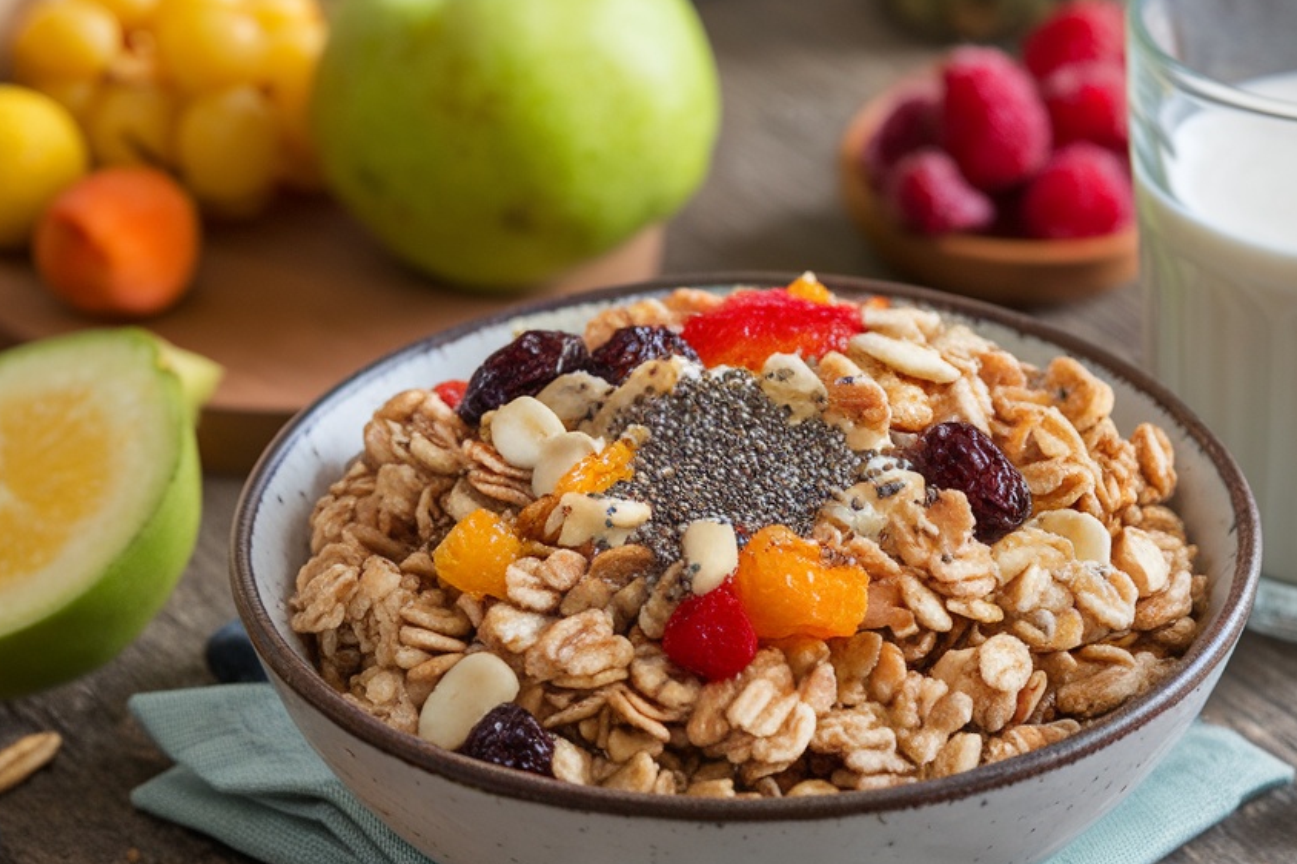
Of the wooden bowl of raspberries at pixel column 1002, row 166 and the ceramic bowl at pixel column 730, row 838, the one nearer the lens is the ceramic bowl.
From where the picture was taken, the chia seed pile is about 45 centimeters away.
